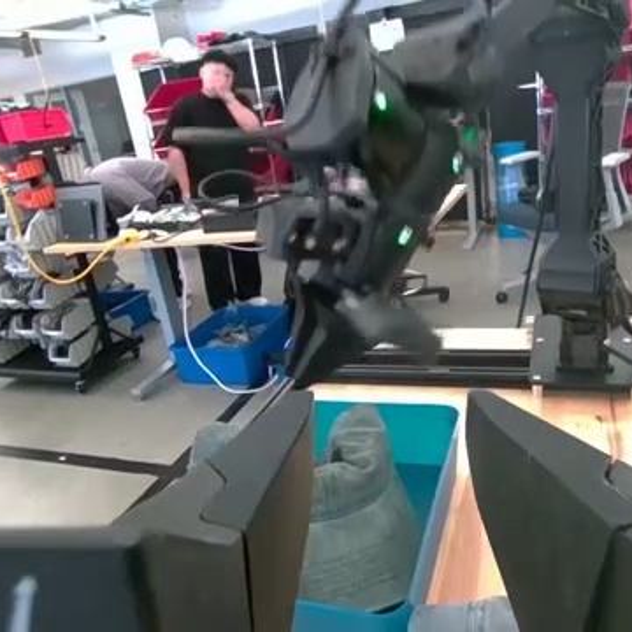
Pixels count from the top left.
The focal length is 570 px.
Distance from the claw tips to the hat near column 362, row 541 is estimated at 34.1 cm.
